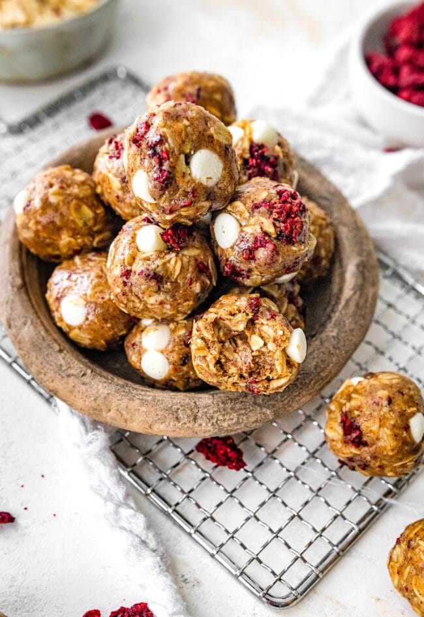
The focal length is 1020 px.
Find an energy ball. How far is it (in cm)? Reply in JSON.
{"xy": [180, 162], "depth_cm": 31.1}
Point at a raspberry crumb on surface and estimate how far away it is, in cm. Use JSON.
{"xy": [222, 452], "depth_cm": 36.2}
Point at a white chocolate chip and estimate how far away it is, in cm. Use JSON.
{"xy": [206, 167], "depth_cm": 31.3}
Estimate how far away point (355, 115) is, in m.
0.47
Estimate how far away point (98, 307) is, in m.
0.35
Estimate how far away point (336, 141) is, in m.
0.46
